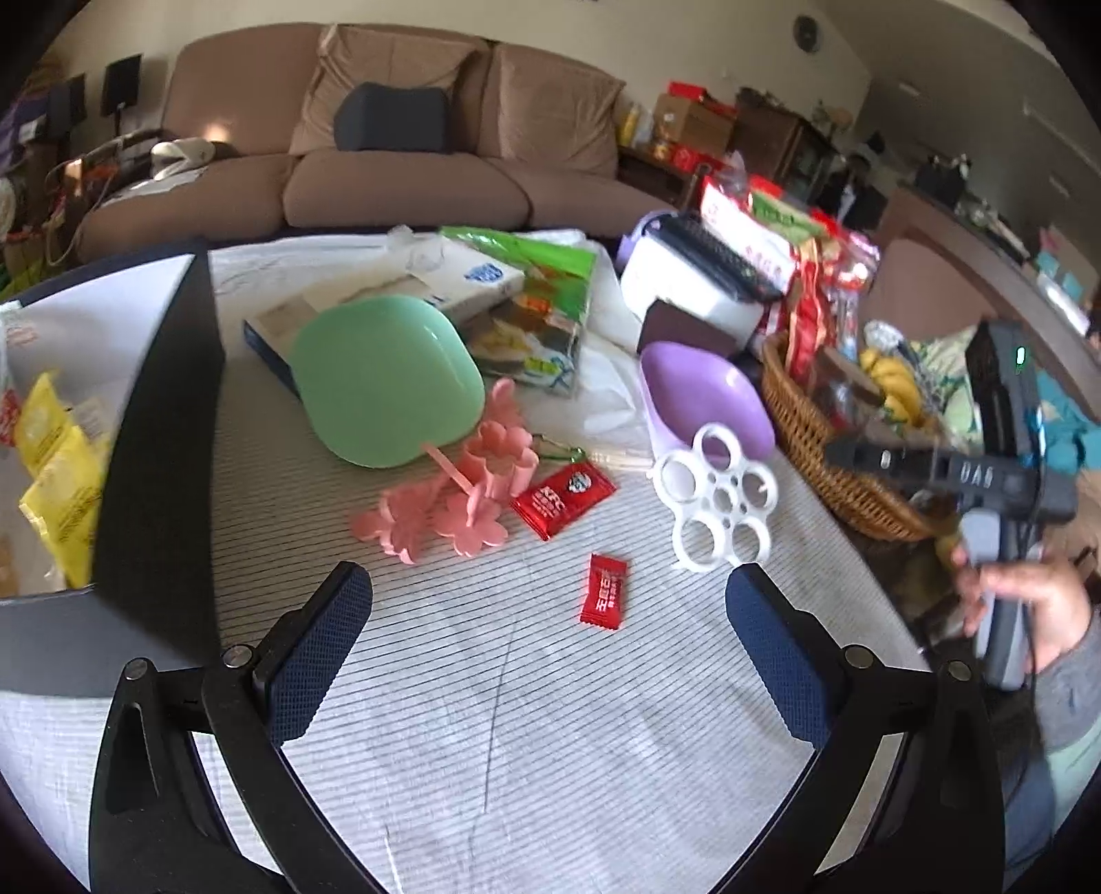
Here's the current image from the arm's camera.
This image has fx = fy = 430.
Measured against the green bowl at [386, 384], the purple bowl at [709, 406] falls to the right in the image.
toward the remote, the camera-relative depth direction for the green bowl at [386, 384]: farther
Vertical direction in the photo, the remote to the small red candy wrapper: down.
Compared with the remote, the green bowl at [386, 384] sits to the left in the photo.
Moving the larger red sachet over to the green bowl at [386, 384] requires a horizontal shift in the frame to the left.
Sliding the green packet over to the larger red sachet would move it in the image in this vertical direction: down.
